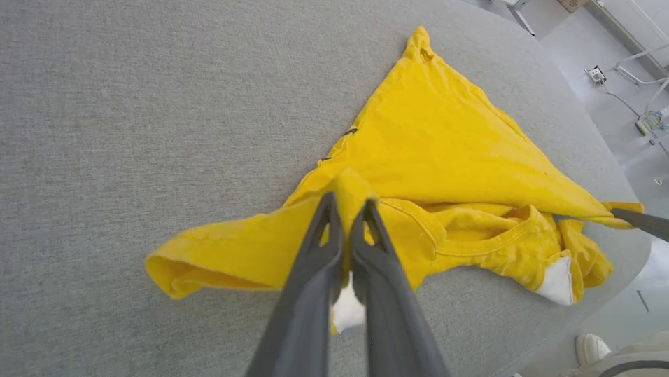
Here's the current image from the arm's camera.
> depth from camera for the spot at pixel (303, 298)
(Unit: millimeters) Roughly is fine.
The camera is 73 millimeters from the spot at pixel (303, 298).
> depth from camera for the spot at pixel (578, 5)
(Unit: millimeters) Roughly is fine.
The camera is 2349 millimeters from the spot at pixel (578, 5).
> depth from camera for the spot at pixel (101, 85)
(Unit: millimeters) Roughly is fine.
The camera is 193 millimeters from the spot at pixel (101, 85).
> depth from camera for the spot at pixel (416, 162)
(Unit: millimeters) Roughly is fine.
The camera is 269 millimeters from the spot at pixel (416, 162).
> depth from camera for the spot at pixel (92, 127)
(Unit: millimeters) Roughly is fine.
The camera is 183 millimeters from the spot at pixel (92, 127).
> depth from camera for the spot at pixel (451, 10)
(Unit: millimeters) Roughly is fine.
The camera is 508 millimeters from the spot at pixel (451, 10).
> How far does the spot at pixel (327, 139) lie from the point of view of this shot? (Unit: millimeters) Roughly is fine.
Estimated at 259 millimeters.
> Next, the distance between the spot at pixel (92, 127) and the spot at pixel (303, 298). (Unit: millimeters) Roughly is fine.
177 millimeters
